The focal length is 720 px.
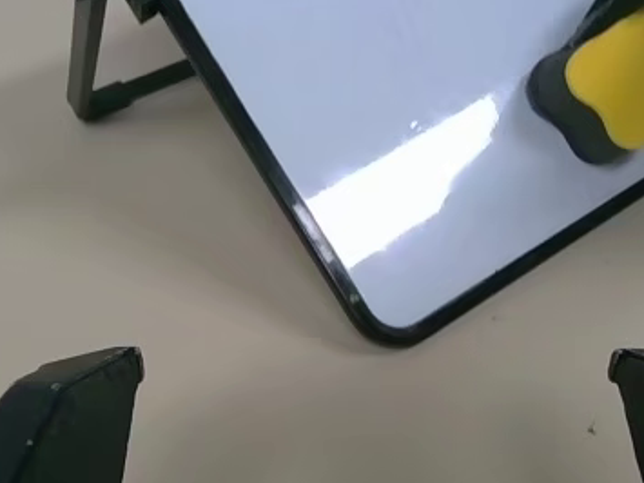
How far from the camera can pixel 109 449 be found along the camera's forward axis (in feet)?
0.283

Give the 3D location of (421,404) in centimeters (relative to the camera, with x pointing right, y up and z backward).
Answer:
(2.2, -3.6, -15.7)

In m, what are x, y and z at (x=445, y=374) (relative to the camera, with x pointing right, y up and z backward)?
(0.028, -0.031, -0.163)

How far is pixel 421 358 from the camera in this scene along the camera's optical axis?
16.7cm

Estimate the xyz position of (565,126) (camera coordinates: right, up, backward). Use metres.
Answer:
(0.066, 0.031, -0.197)

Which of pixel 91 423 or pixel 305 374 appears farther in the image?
pixel 305 374

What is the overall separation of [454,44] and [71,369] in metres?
0.147

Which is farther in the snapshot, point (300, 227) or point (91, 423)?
point (300, 227)

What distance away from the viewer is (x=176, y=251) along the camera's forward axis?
204 mm

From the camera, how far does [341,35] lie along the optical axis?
0.617ft

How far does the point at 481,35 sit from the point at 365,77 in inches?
1.46

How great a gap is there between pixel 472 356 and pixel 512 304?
0.020 metres

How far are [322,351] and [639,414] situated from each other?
89 millimetres

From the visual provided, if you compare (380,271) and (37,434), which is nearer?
(37,434)

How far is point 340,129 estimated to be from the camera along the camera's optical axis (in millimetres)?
184

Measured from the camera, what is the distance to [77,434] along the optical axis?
0.243 ft

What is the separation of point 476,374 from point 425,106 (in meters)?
0.072

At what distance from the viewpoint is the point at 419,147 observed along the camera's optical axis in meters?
0.189

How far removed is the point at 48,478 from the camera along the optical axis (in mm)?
66

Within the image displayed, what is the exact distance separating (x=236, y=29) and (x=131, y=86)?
0.262 ft

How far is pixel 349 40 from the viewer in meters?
0.188
